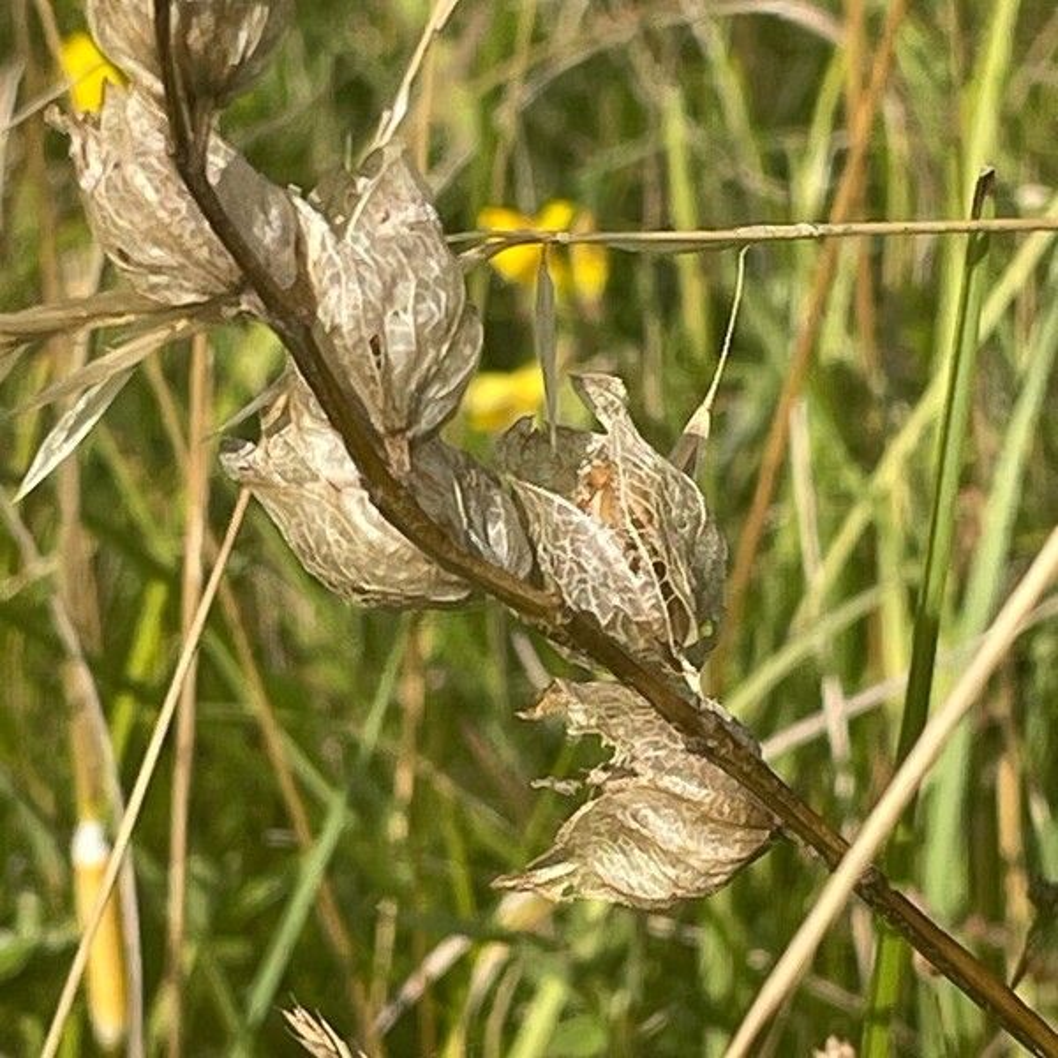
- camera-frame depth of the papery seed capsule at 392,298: 14.9 centimeters
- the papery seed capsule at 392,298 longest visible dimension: 1.4 centimeters
